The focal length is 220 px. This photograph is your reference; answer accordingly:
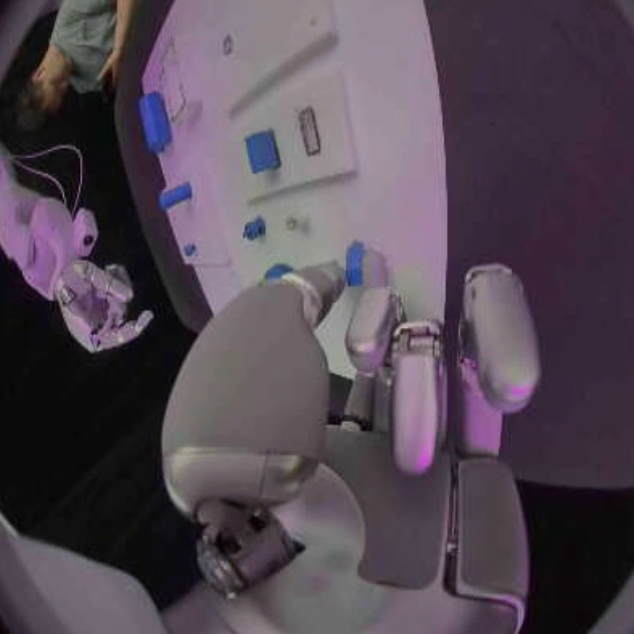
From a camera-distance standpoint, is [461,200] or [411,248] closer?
[461,200]

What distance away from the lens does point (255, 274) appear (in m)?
0.25

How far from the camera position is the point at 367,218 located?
0.453ft

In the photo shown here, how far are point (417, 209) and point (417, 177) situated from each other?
16 mm

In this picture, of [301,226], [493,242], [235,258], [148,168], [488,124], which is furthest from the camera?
[148,168]

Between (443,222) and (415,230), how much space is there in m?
0.02

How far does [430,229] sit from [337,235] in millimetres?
68

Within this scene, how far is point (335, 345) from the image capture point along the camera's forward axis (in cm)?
23.4

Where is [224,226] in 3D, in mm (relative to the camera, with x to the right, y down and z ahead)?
(-111, -85, 241)

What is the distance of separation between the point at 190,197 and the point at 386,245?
234mm

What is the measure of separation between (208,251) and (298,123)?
21.3 centimetres

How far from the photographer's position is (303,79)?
4.31 inches

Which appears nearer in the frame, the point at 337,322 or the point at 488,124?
the point at 488,124

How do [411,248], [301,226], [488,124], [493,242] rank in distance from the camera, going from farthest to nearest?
[301,226] > [411,248] > [493,242] > [488,124]

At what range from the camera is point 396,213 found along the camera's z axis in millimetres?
125

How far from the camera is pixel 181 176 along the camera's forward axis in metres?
0.25

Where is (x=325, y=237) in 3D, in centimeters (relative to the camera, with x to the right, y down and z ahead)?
(0.7, -5.0, 16.7)

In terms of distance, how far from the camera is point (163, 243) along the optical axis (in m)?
0.47

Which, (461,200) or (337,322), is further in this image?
(337,322)

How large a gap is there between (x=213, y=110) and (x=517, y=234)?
0.855 ft

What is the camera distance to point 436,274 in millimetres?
129

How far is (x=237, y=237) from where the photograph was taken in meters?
0.24

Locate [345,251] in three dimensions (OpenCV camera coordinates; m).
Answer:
(0.021, -0.040, 0.163)
